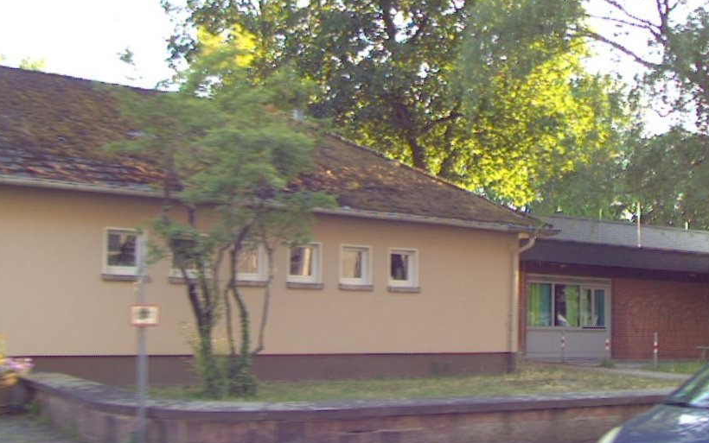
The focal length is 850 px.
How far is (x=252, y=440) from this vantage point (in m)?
7.58

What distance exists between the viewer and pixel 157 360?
1486cm

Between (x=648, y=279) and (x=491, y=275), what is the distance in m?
14.9

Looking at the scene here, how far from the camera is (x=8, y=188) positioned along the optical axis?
13612 millimetres

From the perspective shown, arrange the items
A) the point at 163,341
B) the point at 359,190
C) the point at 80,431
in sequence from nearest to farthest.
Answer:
the point at 80,431
the point at 163,341
the point at 359,190

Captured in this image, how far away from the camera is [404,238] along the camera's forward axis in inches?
715

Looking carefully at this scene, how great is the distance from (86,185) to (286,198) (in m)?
3.48

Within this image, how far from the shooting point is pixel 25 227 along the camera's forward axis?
45.0 feet

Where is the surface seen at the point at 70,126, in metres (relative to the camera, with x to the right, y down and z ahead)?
(-5.31, -1.70, 15.81)

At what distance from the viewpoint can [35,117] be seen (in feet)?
51.3

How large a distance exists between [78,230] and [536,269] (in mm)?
18474

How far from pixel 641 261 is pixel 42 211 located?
899 inches

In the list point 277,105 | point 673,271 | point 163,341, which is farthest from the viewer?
point 673,271

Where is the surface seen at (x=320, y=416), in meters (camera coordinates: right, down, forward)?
(-0.32, 1.74, 7.79)

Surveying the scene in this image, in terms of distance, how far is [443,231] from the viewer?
18805 millimetres

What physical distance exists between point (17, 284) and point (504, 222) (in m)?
10.4

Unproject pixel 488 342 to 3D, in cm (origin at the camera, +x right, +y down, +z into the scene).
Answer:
(303, 266, 1936)

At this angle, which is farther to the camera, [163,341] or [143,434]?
[163,341]

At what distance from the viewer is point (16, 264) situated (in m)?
13.6

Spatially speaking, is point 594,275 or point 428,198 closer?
point 428,198

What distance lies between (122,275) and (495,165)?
53.0 feet

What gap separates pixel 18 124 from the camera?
1499 centimetres

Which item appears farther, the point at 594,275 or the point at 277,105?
the point at 594,275
